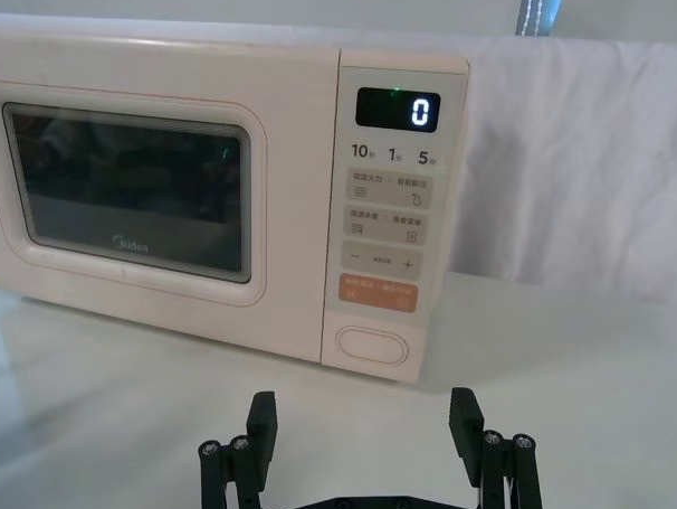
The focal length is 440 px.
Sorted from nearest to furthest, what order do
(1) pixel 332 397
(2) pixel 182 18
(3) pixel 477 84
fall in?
(1) pixel 332 397 → (3) pixel 477 84 → (2) pixel 182 18

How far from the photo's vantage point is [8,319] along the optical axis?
0.412 metres

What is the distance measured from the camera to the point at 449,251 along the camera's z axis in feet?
2.194

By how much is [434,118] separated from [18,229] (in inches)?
14.99

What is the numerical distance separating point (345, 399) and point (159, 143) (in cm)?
24.6

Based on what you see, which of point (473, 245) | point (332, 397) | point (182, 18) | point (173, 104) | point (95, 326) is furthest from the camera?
point (182, 18)

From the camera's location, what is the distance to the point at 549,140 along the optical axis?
587 mm

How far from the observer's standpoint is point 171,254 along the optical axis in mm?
375

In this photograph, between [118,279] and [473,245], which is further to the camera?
[473,245]

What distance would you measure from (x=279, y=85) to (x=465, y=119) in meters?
0.125

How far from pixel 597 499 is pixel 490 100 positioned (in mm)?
480

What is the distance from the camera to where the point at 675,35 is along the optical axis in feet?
2.127

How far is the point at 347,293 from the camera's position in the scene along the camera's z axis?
0.334m

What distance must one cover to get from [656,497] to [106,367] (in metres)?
0.413

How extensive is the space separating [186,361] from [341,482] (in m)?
0.173

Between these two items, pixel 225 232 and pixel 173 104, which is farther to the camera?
pixel 225 232

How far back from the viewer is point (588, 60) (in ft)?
1.807

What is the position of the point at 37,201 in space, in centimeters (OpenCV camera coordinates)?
(-26.7, -4.7, 38.9)

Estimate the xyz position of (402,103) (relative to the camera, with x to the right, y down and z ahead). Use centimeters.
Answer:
(4.1, -9.5, 27.7)

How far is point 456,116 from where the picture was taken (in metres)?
0.272

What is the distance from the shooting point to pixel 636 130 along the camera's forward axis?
0.561 m

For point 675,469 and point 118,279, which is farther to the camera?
point 118,279

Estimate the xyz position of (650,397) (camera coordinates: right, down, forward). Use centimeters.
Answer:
(27.2, 12.5, 37.6)
